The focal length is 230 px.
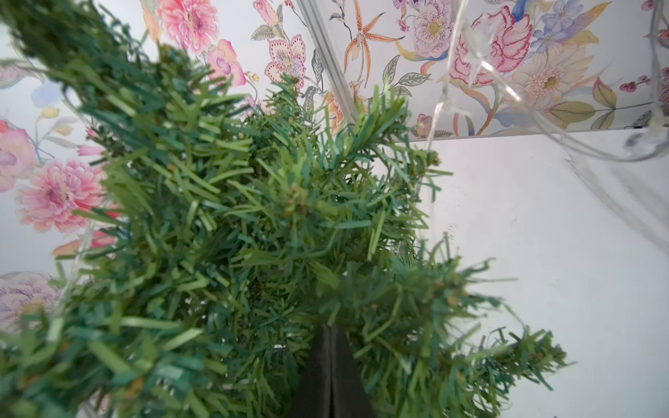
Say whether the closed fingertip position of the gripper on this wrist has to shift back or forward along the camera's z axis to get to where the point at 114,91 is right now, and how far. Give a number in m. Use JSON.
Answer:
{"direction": "back", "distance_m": 0.017}

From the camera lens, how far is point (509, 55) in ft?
1.580

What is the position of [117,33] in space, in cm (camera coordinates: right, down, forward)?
(-7.6, -5.7, 8.3)

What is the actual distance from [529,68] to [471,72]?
106 mm

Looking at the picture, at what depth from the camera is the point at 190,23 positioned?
50.2 centimetres

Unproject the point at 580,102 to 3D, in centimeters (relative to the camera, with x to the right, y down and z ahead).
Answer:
(49.4, -18.7, 46.3)

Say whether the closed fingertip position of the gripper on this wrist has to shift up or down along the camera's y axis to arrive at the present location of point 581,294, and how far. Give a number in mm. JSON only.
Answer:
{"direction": "down", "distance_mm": 48}

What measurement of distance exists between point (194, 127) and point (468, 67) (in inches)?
25.33

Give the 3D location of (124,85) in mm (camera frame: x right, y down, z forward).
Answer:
(-71, -38, 80)

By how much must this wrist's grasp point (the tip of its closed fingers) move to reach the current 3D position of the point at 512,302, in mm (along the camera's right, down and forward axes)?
(228, 66, 199)

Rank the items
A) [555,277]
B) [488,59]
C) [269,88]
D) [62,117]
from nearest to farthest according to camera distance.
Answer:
[555,277]
[62,117]
[488,59]
[269,88]

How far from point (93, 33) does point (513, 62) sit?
2.137 feet

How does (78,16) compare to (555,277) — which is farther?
(555,277)

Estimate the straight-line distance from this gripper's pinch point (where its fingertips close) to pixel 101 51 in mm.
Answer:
126

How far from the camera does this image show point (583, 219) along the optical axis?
0.325m

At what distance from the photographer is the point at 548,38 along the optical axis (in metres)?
0.433

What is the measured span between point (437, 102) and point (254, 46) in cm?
50.0

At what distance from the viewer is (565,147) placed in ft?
1.377

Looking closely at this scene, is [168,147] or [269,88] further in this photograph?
[269,88]

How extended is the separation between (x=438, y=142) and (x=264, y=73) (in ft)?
1.595

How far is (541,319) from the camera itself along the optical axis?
27.1 cm

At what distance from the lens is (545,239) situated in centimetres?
32.9

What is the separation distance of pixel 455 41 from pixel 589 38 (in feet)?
0.717

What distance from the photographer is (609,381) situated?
219mm

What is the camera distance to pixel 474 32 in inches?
19.40

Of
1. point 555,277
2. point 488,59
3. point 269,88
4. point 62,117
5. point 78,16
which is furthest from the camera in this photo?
point 269,88

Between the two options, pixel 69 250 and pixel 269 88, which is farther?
pixel 269 88
